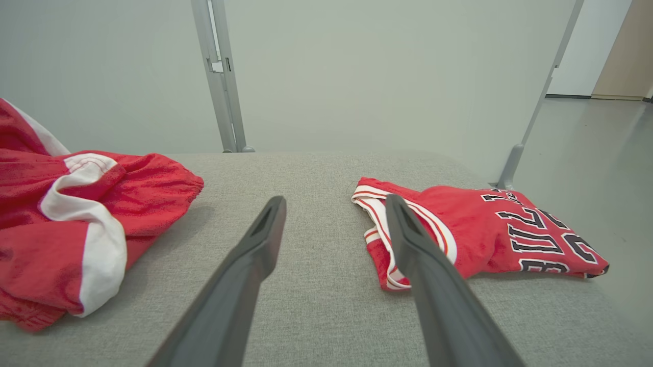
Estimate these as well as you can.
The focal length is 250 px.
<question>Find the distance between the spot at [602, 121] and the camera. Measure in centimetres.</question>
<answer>Roughly 211.8 centimetres from the viewpoint.</answer>
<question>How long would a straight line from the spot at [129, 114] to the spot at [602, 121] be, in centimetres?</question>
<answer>Around 339.3 centimetres.</answer>
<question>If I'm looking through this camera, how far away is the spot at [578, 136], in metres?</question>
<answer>Maybe 1.839 metres.</answer>
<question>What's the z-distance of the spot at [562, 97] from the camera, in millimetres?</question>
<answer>I'd say 2723 millimetres.</answer>
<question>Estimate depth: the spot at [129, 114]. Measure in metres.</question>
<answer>The camera is 0.729 metres from the spot at [129, 114].</answer>
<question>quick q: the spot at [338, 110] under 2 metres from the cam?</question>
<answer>Yes.</answer>
